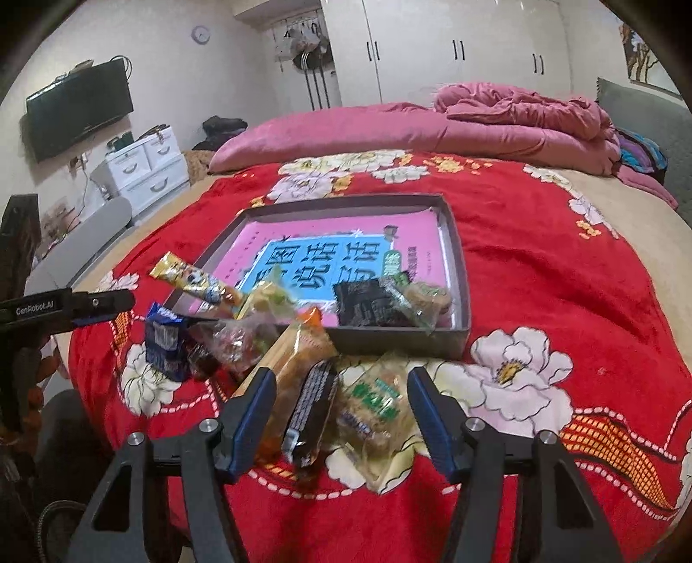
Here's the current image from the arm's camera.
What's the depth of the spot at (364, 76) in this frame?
185.6 centimeters
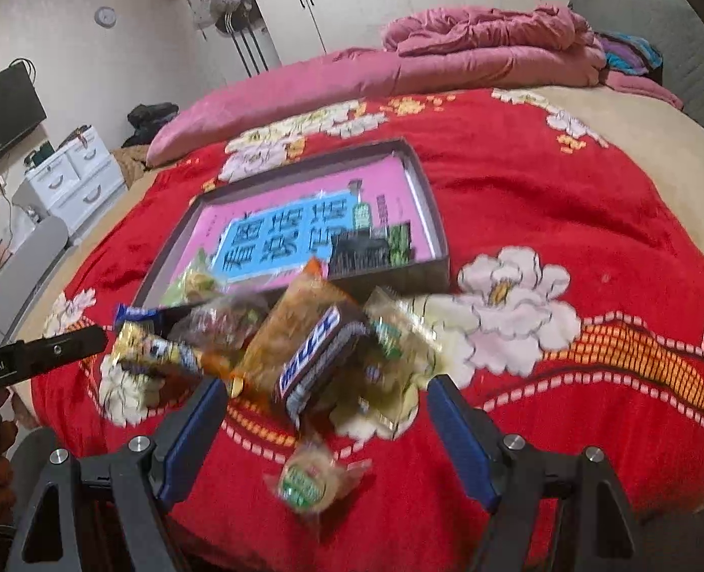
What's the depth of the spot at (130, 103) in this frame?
165.4 centimeters
